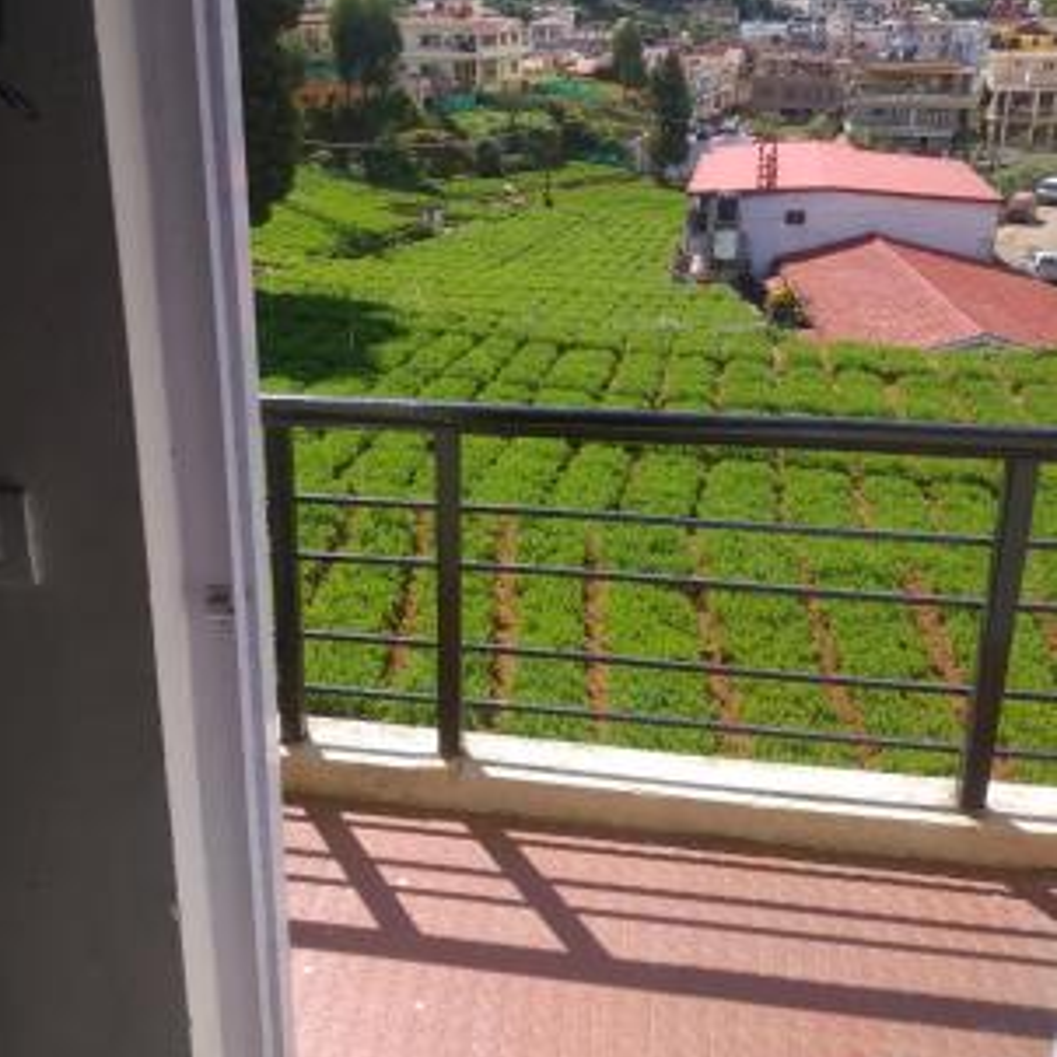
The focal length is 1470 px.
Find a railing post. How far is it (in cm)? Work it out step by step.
Pixel: (999, 631)
Endpoints: (971, 810), (1023, 460)
Span in pixels = sqrt((1023 - 971)^2 + (810 - 460)^2) = 354 px
Real span ≈ 78.0 cm
Depth = focal length * real span / span in pixels = 1470 * 78.0 / 354 = 323.9 cm
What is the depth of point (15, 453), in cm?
195.1
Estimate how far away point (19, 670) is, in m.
2.054
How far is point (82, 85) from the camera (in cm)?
178.2
